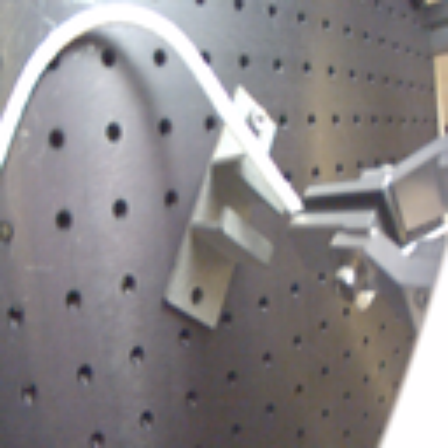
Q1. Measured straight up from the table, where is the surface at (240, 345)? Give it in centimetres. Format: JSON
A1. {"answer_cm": 0.0}

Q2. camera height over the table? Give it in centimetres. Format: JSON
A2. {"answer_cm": 14.8}

